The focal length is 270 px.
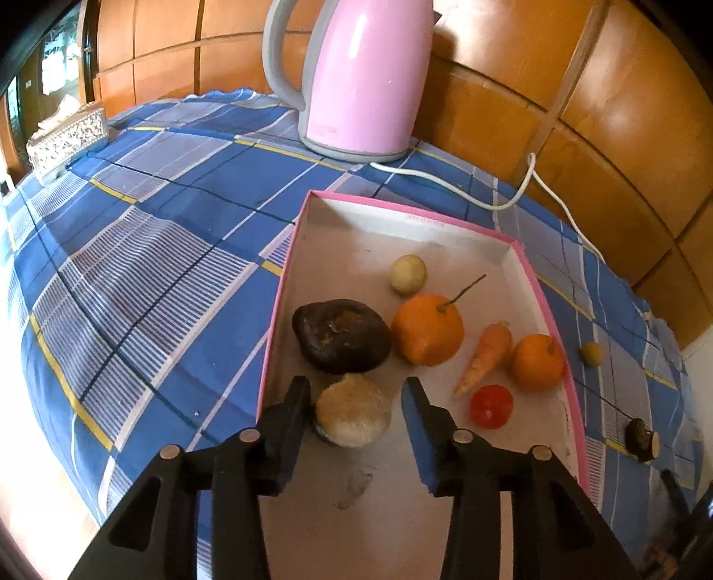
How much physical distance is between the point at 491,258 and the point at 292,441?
0.23 m

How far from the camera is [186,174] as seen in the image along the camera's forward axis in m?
0.24

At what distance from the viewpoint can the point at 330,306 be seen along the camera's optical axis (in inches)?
5.42

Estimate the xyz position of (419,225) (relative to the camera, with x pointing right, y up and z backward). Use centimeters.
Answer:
(5.3, 6.9, -21.2)

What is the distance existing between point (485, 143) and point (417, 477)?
0.48 m

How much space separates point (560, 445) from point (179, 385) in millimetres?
244

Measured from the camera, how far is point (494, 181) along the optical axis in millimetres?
363

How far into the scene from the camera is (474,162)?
39.5cm

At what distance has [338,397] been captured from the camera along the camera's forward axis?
112mm

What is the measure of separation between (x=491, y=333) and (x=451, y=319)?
46 millimetres

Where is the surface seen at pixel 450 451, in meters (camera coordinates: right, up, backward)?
(0.028, -0.041, -0.070)

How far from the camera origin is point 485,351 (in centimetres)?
15.8

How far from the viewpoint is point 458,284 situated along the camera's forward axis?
0.672 ft

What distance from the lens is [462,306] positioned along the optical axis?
193mm

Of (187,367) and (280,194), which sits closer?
(187,367)

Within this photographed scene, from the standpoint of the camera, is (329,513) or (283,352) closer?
(329,513)

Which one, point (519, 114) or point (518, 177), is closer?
point (519, 114)
